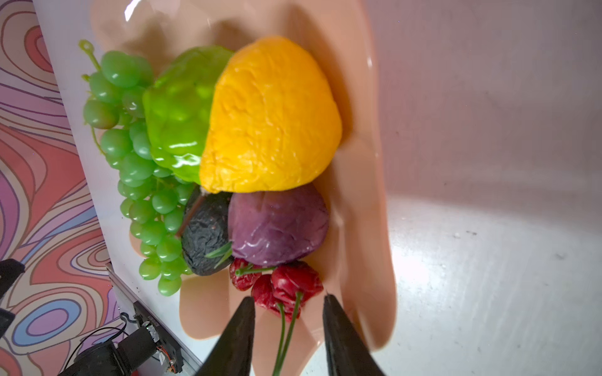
- depth reading for the cherry stems near x=291, y=325: 0.12 m.
- depth reading for point x=522, y=161: 0.09 m.
- depth reading for point x=234, y=355: 0.06 m.
- depth reading for point x=517, y=275: 0.10 m.
